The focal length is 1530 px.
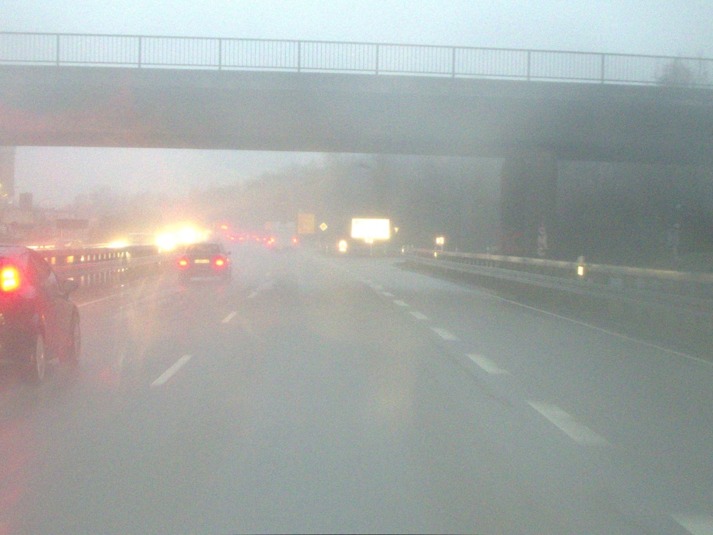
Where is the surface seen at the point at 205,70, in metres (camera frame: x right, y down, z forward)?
(-4.63, -5.96, 46.59)

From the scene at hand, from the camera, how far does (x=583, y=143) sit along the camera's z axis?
167 ft

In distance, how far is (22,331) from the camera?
13.8 meters

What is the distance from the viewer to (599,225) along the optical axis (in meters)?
35.3

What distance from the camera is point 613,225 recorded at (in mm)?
34915

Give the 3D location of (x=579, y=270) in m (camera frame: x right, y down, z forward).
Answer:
(5.12, 0.08, 35.15)

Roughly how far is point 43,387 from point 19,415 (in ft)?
1.17

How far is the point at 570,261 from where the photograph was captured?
35.2 metres

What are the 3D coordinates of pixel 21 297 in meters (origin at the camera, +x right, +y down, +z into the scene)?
(-3.04, 0.27, 13.82)

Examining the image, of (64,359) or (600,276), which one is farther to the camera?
(600,276)

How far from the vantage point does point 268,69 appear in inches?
1845

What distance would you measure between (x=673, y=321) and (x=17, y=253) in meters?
16.3

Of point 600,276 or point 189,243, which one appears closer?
point 600,276

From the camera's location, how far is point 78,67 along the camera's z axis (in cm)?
4595

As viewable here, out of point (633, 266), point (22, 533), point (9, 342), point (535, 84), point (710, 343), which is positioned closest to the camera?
point (22, 533)

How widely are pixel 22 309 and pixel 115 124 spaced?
116ft

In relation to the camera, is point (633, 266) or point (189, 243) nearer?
point (633, 266)

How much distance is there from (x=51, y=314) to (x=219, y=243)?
36.9 metres

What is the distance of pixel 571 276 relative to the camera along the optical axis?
35190 millimetres

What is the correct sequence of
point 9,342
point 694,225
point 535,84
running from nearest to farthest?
point 9,342 < point 535,84 < point 694,225

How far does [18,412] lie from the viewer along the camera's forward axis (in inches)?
539

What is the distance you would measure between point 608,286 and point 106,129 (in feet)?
64.3

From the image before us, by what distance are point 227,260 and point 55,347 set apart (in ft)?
121
